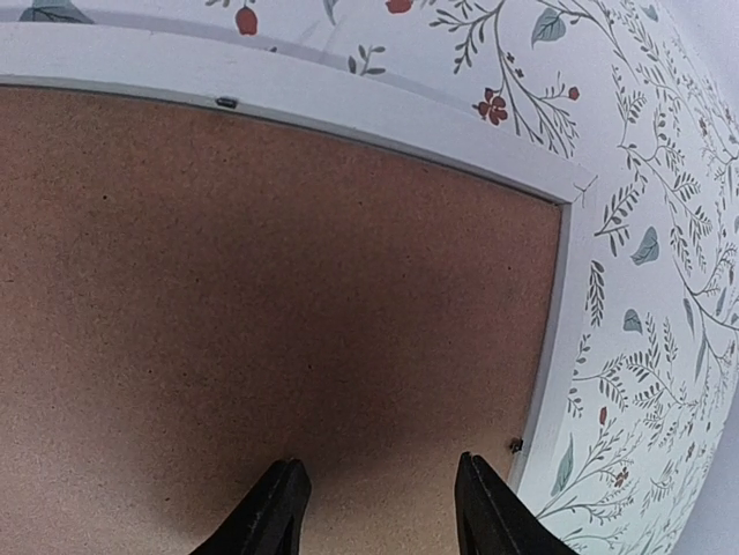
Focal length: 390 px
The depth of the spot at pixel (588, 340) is 15.1 cm.
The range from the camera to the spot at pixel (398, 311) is 10.9 cm.
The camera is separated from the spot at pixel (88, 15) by 7.4 cm.
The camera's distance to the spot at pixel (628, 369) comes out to 16.8 cm.
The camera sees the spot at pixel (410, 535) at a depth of 11.7 cm.
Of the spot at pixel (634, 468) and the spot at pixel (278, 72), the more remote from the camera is the spot at pixel (634, 468).
